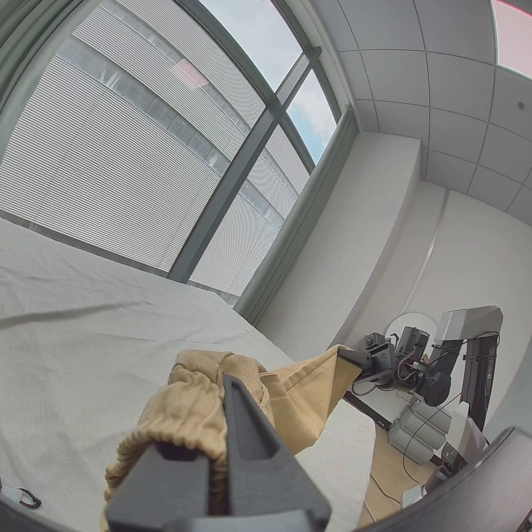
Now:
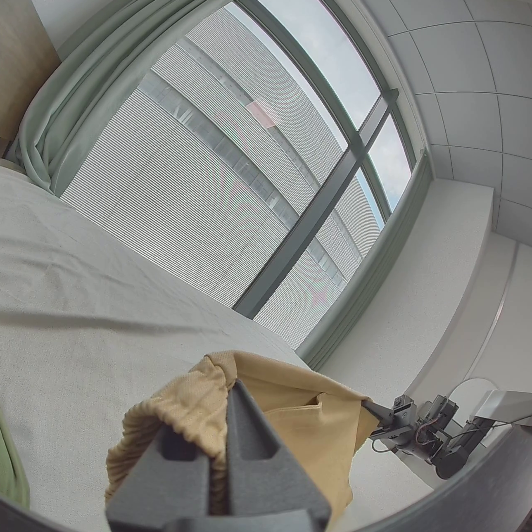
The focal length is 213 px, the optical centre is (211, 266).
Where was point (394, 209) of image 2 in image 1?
[318, 161]
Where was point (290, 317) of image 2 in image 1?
[223, 274]
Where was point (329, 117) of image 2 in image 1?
[244, 79]
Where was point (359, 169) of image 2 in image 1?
[278, 126]
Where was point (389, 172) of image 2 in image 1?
[313, 126]
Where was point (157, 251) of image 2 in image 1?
[83, 236]
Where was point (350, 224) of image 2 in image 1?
[272, 181]
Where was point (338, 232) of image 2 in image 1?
[260, 191]
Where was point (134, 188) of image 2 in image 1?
[50, 183]
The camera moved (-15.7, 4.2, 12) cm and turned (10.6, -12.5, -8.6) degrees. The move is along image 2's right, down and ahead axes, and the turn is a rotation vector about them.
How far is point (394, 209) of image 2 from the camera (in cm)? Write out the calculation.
Same point in image 1: (318, 161)
Lens distortion: too large to triangulate
Depth by eye ~ 163.5 cm
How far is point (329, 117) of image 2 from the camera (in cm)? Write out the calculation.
Same point in image 1: (244, 79)
Lens distortion: too large to triangulate
Depth by eye ~ 124.8 cm
